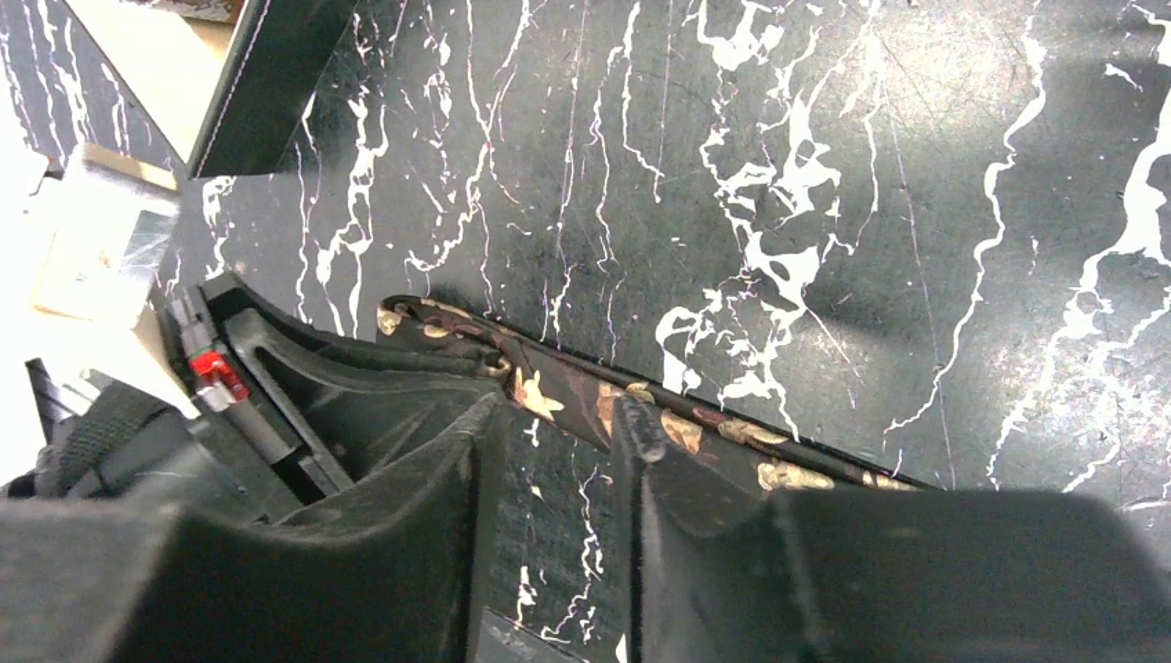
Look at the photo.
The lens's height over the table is 0.233 m.
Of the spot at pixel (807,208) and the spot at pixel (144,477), the spot at pixel (807,208) is lower.
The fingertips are 0.115 m off the table.
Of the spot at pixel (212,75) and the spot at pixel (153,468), the spot at pixel (212,75) is lower.
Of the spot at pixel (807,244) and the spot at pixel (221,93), the spot at pixel (807,244) is lower.
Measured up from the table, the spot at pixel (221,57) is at 0.045 m.
